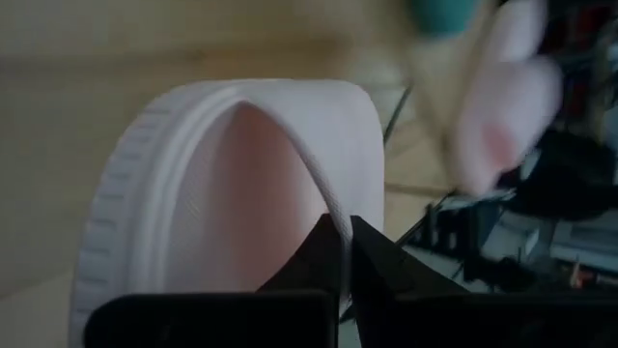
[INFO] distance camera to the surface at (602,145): 1.977 metres
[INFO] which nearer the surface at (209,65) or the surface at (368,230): the surface at (368,230)
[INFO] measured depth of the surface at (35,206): 0.202 metres
